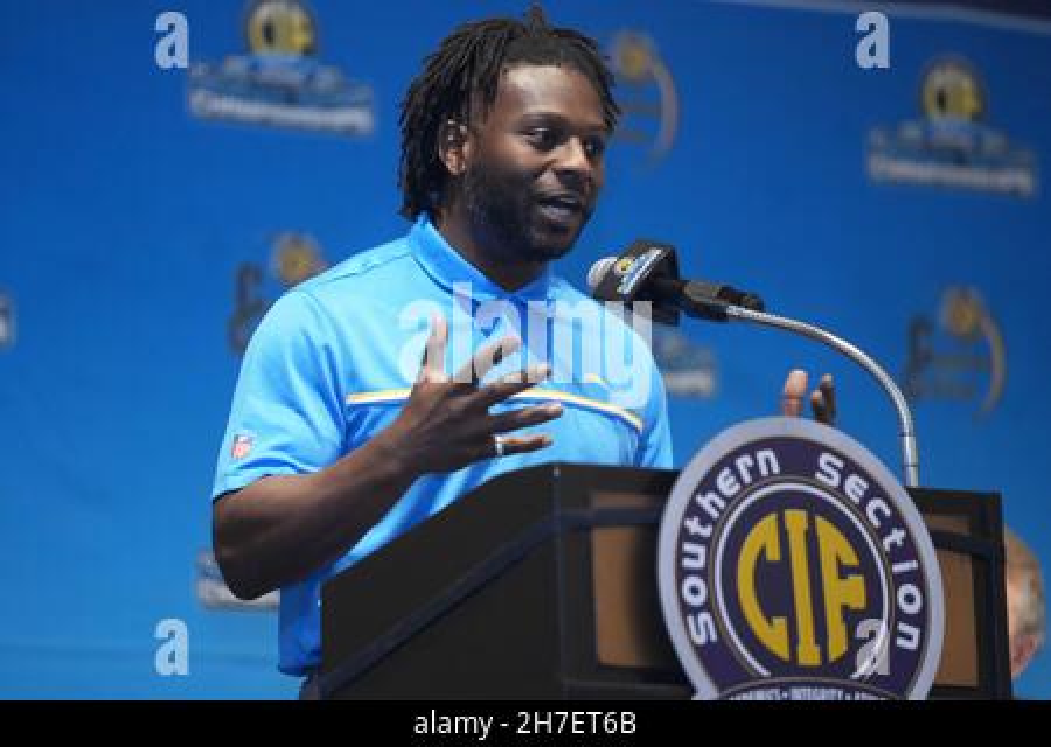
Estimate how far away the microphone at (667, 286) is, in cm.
425.2
